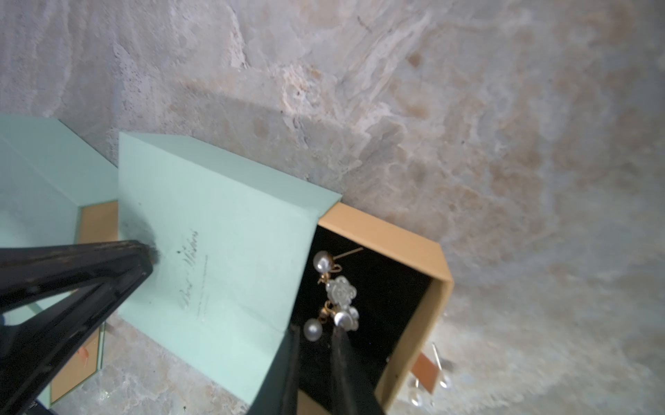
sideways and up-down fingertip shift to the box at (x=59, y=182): 5.4 inches to the left; 1.8 inches up
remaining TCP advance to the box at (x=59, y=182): 2.0 inches
